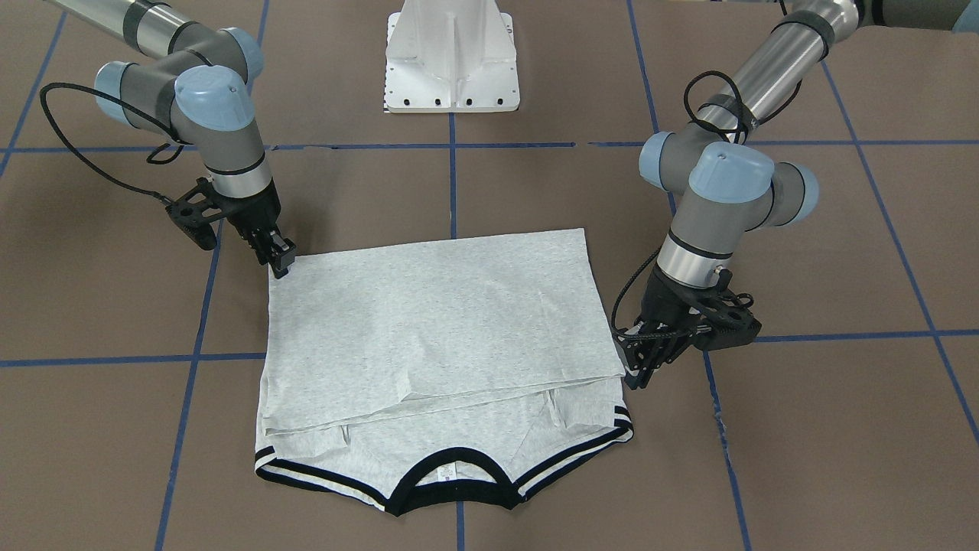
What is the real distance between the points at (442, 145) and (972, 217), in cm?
100.0
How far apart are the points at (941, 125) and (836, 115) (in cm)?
22.3
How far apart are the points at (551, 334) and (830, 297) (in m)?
0.491
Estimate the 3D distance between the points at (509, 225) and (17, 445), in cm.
80.0
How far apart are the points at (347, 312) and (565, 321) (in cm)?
34.6
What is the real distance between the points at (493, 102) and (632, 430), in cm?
65.8
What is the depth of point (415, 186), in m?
0.961
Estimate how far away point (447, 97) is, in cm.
102.3
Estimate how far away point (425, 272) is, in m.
0.879
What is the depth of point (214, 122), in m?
0.603
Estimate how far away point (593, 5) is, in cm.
117.7
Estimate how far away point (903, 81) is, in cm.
112.8
